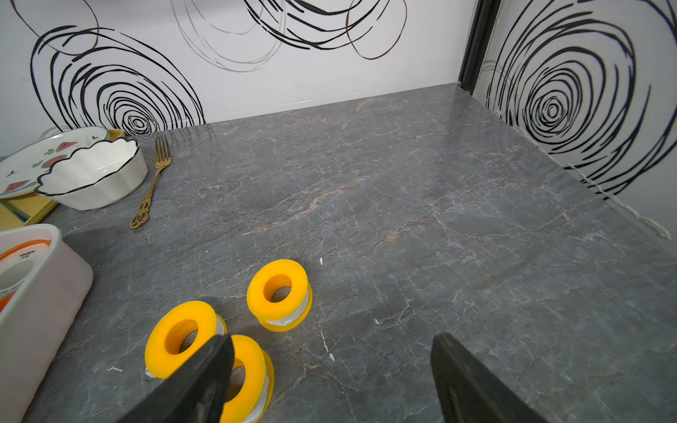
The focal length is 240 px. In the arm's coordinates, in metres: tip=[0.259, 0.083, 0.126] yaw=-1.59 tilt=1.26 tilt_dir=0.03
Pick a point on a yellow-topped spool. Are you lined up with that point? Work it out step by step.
Yellow-topped spool: pixel (280, 316)
Where the gripper would land if lowered straight down: (358, 403)
Error right in the image ≈ -0.060 m
Error up in the image ≈ 0.053 m
Image right, in the arm's axes = (cos(yaw), sin(yaw)) = (cos(-1.59), sin(-1.59)) = (-0.019, -1.000)
Image up, in the arm's axes = (-sin(yaw), cos(yaw)) = (1.000, -0.019)
Move = error right * image right + error up * image up = -0.060 * (-0.019, -1.000) + 0.053 * (1.000, -0.019) = (0.054, 0.059) m
New position = tip + move = (0.259, 0.083) + (0.054, 0.059) = (0.313, 0.142) m
Length of the move = sqrt(0.054^2 + 0.059^2) = 0.080 m
Lined up (within 0.02 m)? 0.080 >= 0.02, so no
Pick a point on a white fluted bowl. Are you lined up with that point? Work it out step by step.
White fluted bowl: pixel (107, 184)
Where the gripper would land if lowered straight down: (358, 403)
Error right in the image ≈ -0.347 m
Error up in the image ≈ 0.239 m
Image right, in the arm's axes = (cos(yaw), sin(yaw)) = (cos(-1.59), sin(-1.59)) = (-0.019, -1.000)
Image up, in the arm's axes = (-sin(yaw), cos(yaw)) = (1.000, -0.019)
Move = error right * image right + error up * image up = -0.347 * (-0.019, -1.000) + 0.239 * (1.000, -0.019) = (0.246, 0.342) m
New position = tip + move = (0.259, 0.083) + (0.246, 0.342) = (0.505, 0.425) m
Length of the move = sqrt(0.246^2 + 0.342^2) = 0.421 m
Lined up (within 0.02 m)? 0.421 >= 0.02, so no
